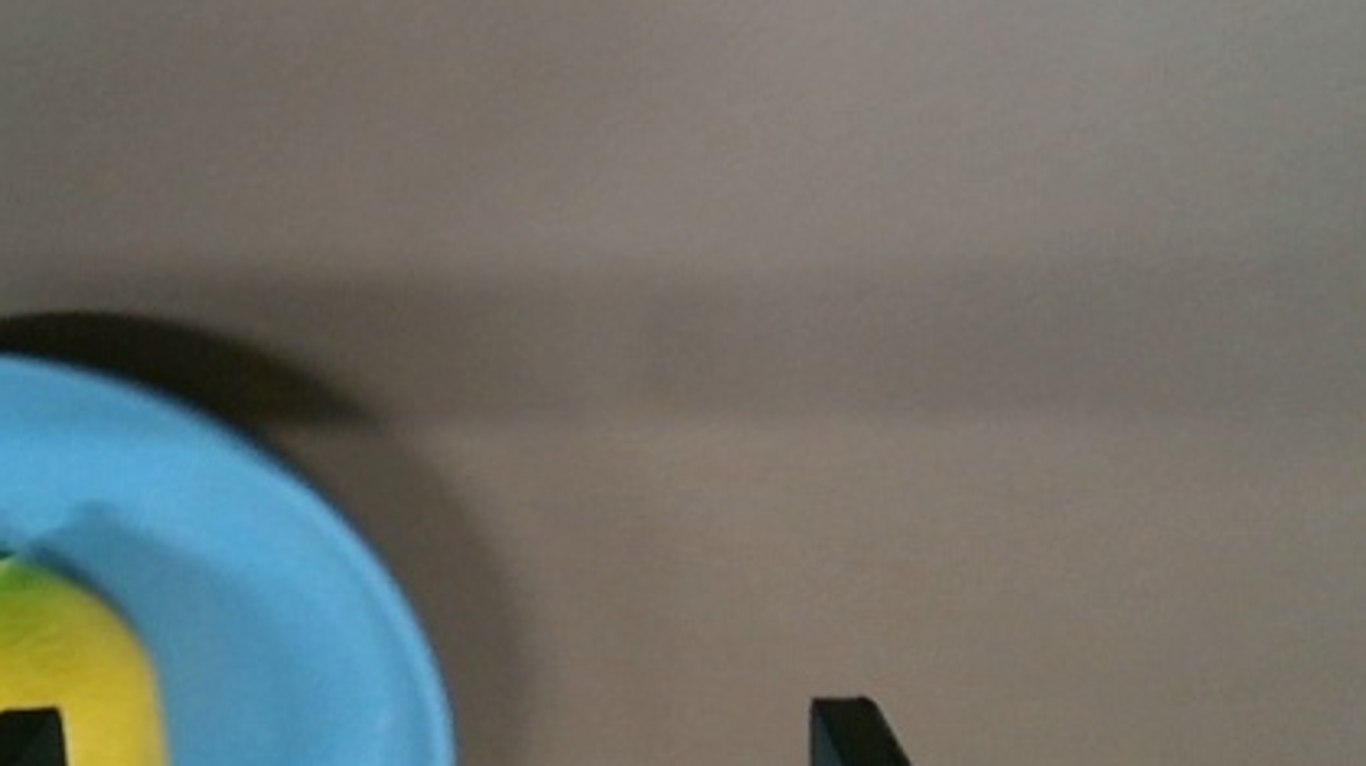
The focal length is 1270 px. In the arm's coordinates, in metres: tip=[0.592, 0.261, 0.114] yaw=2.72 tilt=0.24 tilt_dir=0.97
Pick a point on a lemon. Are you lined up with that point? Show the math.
Lemon: pixel (8, 637)
Spot straight below the gripper: (493, 347)
Gap right in the picture ~ -0.097 m
Gap up in the picture ~ -0.047 m
Picture right, in the arm's axes = (cos(yaw), sin(yaw)) = (cos(2.72), sin(2.72)) = (-0.912, 0.409)
Picture up, in the arm's axes = (-sin(yaw), cos(yaw)) = (-0.409, -0.912)
Move = gap right * picture right + gap up * picture up = -0.097 * (-0.912, 0.409) + (-0.047) * (-0.409, -0.912) = (0.108, 0.003) m
New position = tip + move = (0.592, 0.261) + (0.108, 0.003) = (0.700, 0.264) m
Length of the move = sqrt(0.108**2 + 0.003**2) = 0.108 m
Lined up (within 0.02 m)? 0.108 >= 0.02, so no
